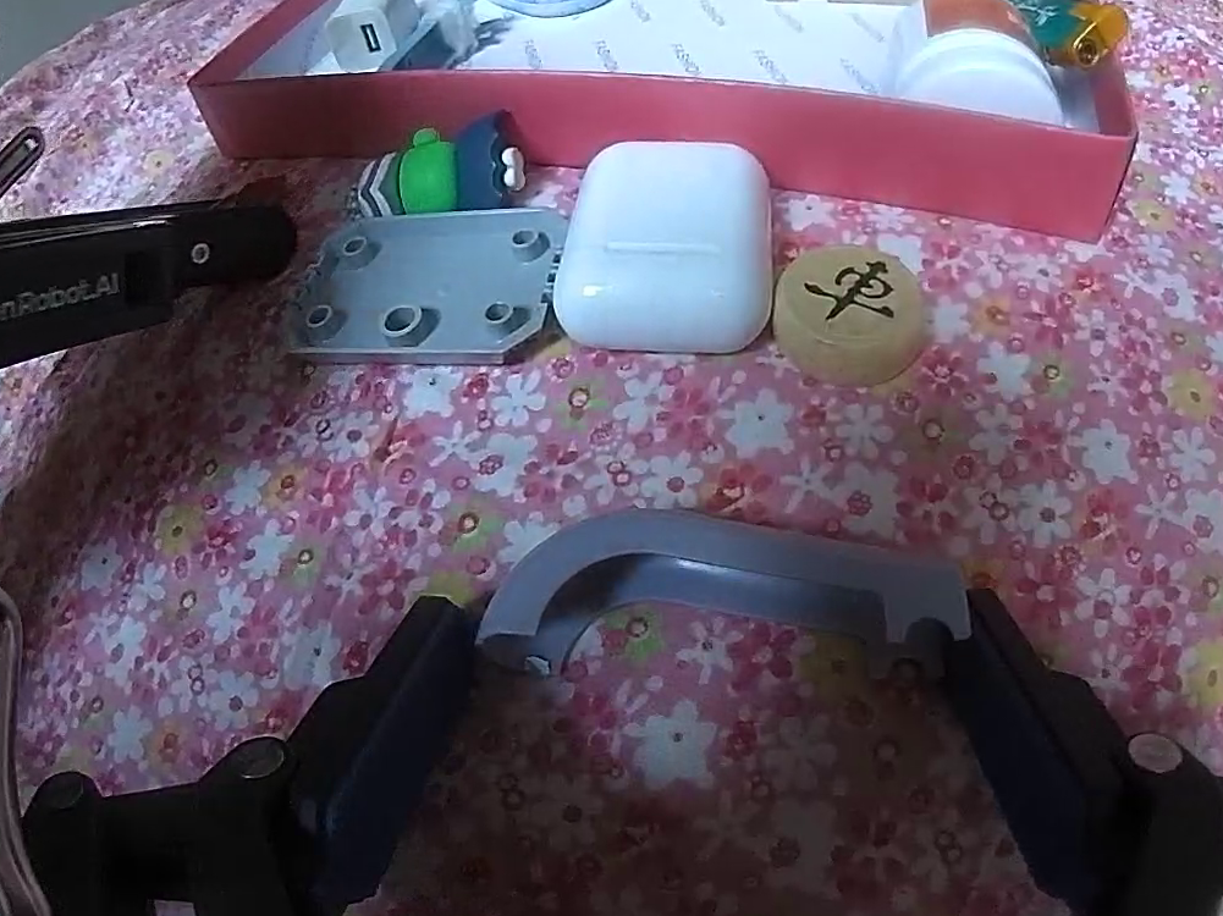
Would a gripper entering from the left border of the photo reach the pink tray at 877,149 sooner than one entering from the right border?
no
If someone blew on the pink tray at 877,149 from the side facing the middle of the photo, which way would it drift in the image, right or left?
right
